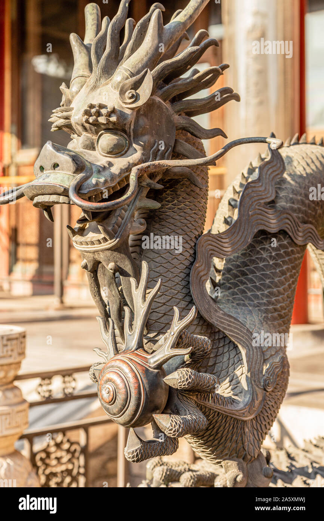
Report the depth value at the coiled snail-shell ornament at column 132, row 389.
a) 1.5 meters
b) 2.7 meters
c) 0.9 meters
a
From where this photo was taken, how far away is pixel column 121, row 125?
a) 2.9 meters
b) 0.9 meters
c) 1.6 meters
c
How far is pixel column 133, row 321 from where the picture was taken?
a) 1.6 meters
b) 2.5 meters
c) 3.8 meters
a
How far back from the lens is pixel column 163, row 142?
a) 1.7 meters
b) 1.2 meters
a
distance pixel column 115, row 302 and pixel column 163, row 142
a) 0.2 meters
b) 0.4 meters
b
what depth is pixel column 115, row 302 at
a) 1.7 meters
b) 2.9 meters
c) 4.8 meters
a
